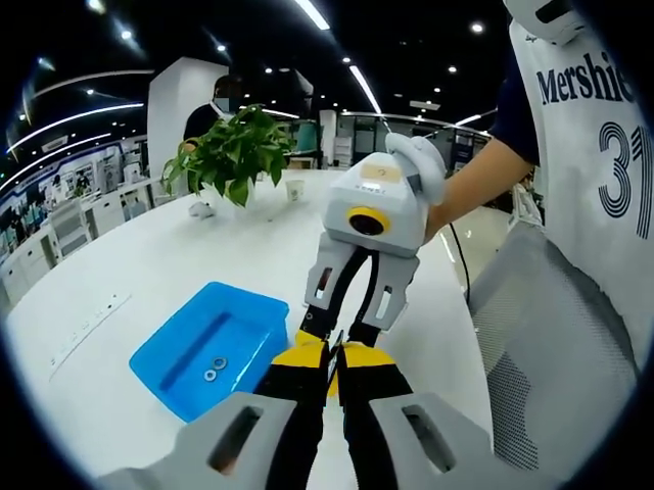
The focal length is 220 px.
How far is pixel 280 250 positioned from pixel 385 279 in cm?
32.3

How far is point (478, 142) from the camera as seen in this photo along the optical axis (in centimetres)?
441.8

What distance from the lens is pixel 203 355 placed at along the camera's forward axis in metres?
0.201

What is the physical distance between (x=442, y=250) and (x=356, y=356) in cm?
45.5

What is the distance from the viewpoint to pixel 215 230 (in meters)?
0.544

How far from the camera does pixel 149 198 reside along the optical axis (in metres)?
2.326

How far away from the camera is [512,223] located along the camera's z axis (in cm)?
165.8

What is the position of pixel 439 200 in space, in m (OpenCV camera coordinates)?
(0.075, -0.032, 0.134)

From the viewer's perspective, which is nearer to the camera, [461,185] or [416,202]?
[416,202]

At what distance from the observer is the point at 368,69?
10.220 feet

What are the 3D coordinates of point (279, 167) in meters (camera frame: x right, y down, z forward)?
(-0.150, -0.230, 0.585)

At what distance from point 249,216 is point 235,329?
1.502ft

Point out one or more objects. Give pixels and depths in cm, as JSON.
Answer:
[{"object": "potted plant", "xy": [229, 154], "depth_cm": 43.1}]

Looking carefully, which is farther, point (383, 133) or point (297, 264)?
point (383, 133)

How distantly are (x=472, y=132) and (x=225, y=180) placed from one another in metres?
6.377

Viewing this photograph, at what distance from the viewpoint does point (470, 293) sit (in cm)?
31.7

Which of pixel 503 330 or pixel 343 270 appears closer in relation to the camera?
pixel 343 270

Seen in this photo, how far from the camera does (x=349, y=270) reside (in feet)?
0.588
